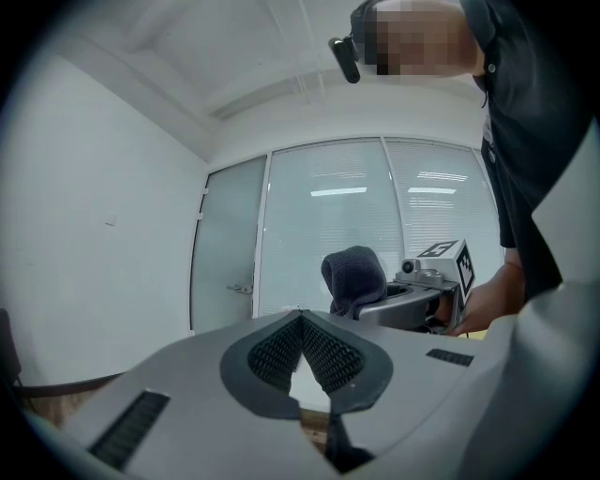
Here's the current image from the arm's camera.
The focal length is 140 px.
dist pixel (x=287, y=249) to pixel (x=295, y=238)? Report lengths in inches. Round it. 4
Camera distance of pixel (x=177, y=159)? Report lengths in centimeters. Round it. 113
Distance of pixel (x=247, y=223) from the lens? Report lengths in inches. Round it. 48
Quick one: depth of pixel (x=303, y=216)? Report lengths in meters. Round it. 1.08
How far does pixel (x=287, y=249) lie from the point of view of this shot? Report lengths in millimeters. 1075
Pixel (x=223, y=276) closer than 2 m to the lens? yes
